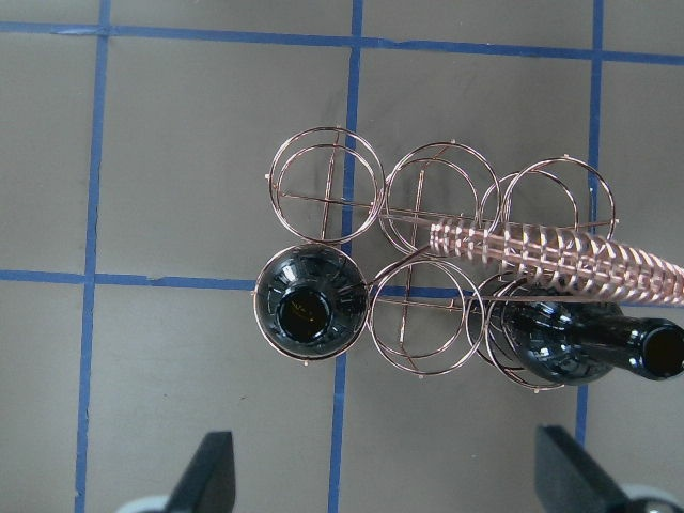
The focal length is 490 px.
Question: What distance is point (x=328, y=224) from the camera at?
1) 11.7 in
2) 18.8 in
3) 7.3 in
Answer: 2

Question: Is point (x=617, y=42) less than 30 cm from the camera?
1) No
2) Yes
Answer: 1

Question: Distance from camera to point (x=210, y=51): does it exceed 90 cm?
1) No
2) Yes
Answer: 1

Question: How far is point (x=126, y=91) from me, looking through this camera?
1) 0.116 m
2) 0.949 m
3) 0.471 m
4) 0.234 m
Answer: 3

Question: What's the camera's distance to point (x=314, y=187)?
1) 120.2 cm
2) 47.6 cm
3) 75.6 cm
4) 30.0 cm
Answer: 2

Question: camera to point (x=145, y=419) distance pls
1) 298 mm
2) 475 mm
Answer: 2

